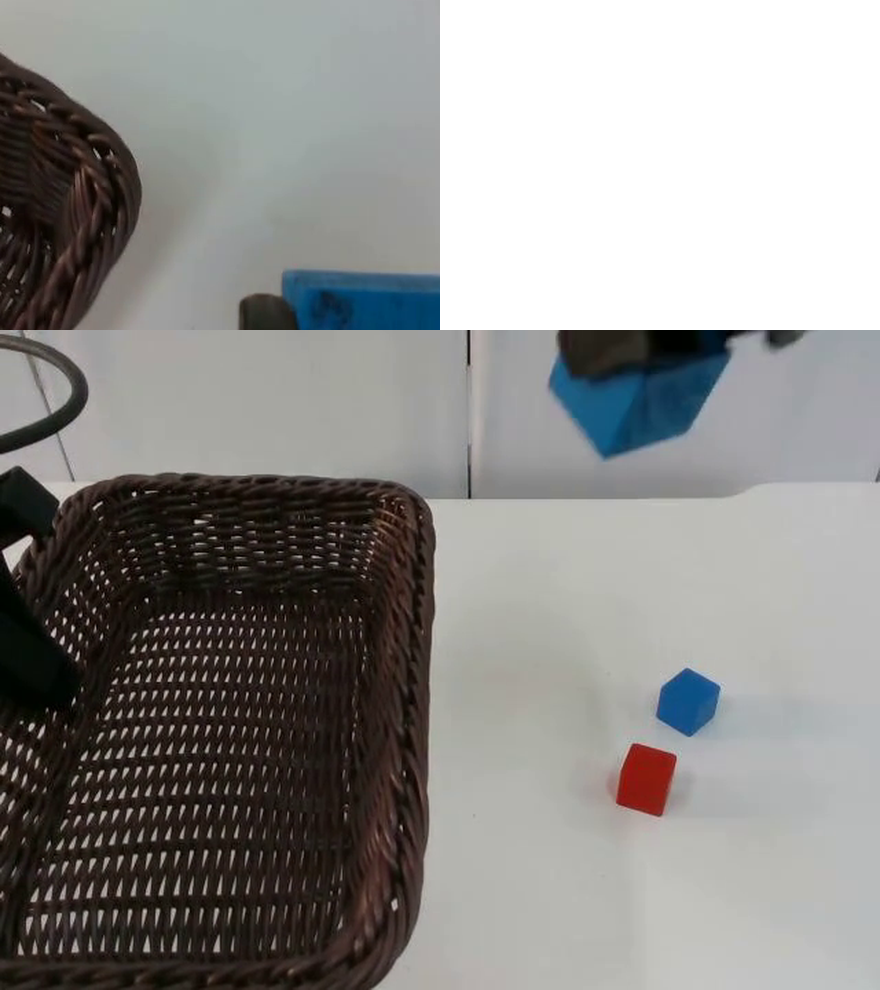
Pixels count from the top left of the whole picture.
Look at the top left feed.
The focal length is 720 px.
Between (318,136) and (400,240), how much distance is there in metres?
0.081

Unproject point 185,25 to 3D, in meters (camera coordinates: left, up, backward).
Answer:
(0.024, 0.098, -0.506)

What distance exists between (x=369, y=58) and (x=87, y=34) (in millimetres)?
193

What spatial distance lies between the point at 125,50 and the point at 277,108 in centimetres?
11.3

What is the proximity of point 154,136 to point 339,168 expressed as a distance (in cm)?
11.7

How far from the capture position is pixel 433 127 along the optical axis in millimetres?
465

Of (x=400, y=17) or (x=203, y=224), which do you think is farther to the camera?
(x=400, y=17)

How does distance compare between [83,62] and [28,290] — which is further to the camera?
[83,62]

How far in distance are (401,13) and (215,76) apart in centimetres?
13.5

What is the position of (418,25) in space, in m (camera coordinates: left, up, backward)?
(-0.133, 0.094, -0.502)

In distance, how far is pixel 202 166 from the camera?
1.493ft

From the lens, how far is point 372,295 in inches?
4.15

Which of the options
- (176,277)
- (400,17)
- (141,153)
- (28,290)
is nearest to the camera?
(28,290)

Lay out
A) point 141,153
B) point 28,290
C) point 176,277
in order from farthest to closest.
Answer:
point 141,153 → point 176,277 → point 28,290

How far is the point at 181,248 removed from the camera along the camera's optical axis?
0.430m

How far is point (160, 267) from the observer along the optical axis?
425 millimetres

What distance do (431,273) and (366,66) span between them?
0.144 meters

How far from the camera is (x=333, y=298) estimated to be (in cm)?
10.6

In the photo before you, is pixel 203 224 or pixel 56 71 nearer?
pixel 203 224

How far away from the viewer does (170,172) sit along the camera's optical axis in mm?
453

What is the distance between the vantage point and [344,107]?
0.473 m

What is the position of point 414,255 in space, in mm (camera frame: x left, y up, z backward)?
(-110, -52, -427)

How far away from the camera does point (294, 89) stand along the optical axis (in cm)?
47.9
